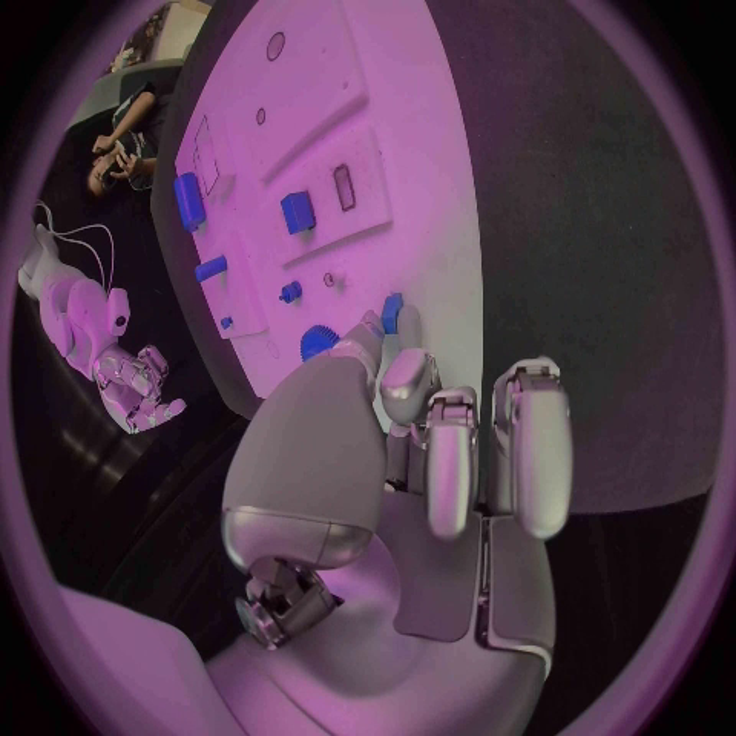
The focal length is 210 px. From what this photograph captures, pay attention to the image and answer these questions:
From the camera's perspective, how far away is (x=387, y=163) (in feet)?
0.356

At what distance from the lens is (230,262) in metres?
0.206

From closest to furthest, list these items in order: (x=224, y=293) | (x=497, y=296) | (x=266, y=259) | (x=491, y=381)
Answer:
(x=497, y=296)
(x=491, y=381)
(x=266, y=259)
(x=224, y=293)

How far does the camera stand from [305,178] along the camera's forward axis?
0.424 feet

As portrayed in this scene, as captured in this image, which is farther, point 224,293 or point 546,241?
point 224,293

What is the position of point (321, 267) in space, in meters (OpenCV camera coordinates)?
(-0.044, -0.073, 0.173)

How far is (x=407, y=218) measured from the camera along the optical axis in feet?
0.403

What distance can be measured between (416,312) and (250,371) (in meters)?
0.317

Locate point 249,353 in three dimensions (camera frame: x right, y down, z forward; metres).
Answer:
(-0.202, -0.022, 0.310)

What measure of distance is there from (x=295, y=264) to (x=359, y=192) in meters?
0.091

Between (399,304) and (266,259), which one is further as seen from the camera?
(266,259)

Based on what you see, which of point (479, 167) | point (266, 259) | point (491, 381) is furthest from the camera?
point (266, 259)

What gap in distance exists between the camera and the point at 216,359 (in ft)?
1.410

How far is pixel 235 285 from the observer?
22.2 centimetres

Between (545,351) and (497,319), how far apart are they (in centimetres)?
4.3

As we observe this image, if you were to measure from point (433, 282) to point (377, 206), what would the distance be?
0.186 ft

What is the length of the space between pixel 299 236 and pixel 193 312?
442 mm

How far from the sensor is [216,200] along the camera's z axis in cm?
18.1

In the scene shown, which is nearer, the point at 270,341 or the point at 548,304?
the point at 548,304

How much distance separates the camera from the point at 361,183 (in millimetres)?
117

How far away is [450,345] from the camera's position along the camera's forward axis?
15.4cm

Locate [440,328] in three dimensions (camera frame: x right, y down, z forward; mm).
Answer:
(53, -25, 152)
